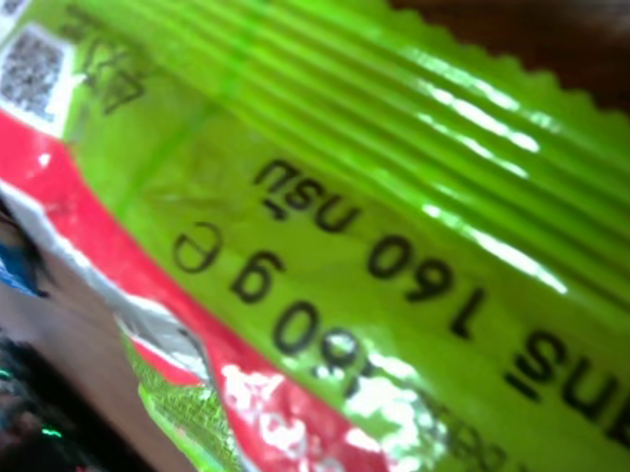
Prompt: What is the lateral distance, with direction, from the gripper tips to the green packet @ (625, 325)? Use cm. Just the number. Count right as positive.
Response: 3.3

